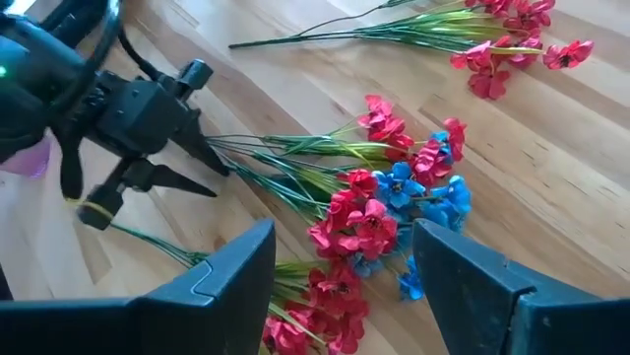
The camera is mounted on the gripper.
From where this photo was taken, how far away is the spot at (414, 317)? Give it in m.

Estimated at 0.269 metres.

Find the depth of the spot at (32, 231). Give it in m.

0.421 metres or so.

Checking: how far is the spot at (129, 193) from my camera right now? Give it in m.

Depth: 0.394 metres.

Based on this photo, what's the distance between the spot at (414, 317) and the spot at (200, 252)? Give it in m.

0.225 metres or so.

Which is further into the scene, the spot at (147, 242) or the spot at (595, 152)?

The more distant is the spot at (147, 242).

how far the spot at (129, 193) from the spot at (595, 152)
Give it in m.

I get 0.486 metres.

